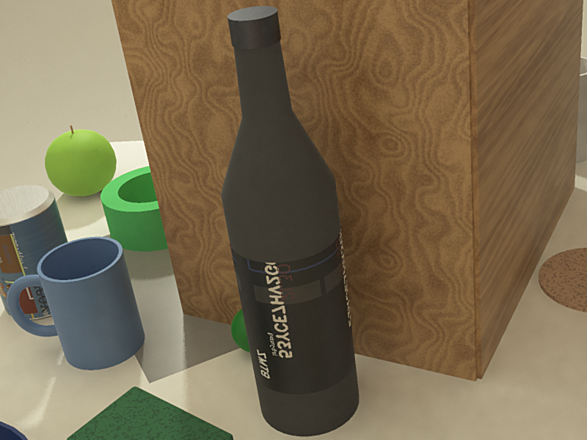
(1) Please report the distance between the lens and the can at x=27, y=242.
[A] 73.7 cm
[B] 117.7 cm
Solution: A
(2) How distant is the bottle at x=286, y=245 from the can at x=27, y=242?
[A] 18.3 cm
[B] 55.0 cm
[C] 10.6 cm
[D] 31.7 cm
Solution: D
(3) The bottle at x=286, y=245 or the mug at x=85, y=303: which one is nearer the camera?
[A] the bottle
[B] the mug
Solution: A
(4) How far does pixel x=321, y=8 lie from the point of view of this shot?
[A] 53.7 cm
[B] 25.0 cm
Solution: A
(5) how far behind pixel x=96, y=249, depth-wise, is pixel x=124, y=199?
[A] 18.9 cm
[B] 8.9 cm
Solution: A
